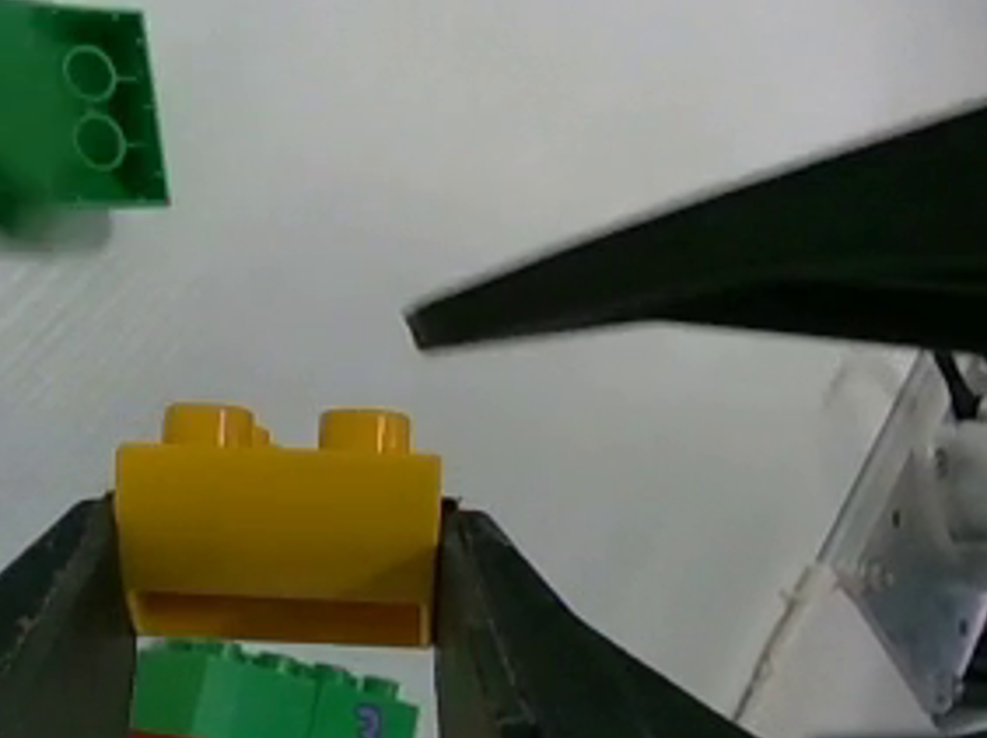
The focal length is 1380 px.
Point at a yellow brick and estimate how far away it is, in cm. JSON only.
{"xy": [274, 515], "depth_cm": 13.4}
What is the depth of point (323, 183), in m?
0.379
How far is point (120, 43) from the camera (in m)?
0.319
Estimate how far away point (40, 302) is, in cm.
32.2
